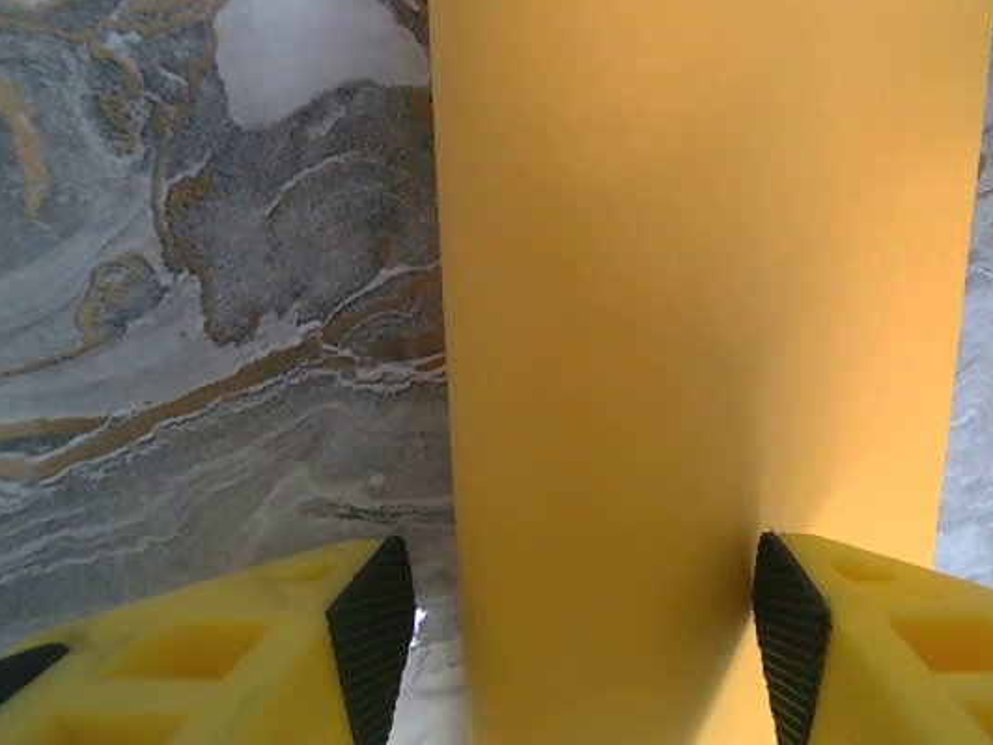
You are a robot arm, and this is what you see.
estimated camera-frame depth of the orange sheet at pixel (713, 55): 84 millimetres.
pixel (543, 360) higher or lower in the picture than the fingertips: Higher.
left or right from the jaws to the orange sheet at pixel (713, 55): Right.
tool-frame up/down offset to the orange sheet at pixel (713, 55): Up 61 millimetres.
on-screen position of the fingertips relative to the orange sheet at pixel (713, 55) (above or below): Below.
